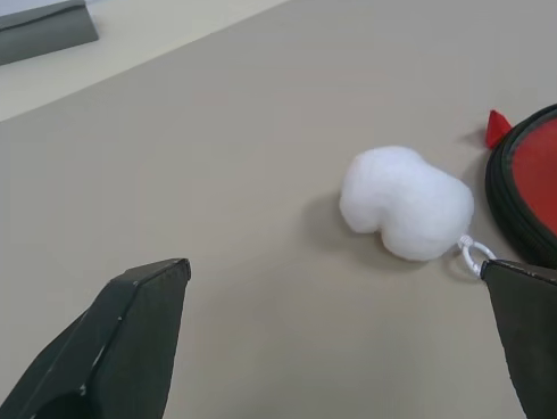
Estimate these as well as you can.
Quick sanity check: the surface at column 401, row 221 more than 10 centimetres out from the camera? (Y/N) Y
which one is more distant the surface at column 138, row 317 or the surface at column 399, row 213 the surface at column 399, row 213
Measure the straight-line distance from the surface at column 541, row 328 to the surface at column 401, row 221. approximately 13.2 centimetres
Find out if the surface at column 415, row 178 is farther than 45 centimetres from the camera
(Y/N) N
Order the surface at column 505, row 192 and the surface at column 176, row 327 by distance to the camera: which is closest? the surface at column 176, row 327
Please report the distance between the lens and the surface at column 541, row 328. approximately 7.5 centimetres
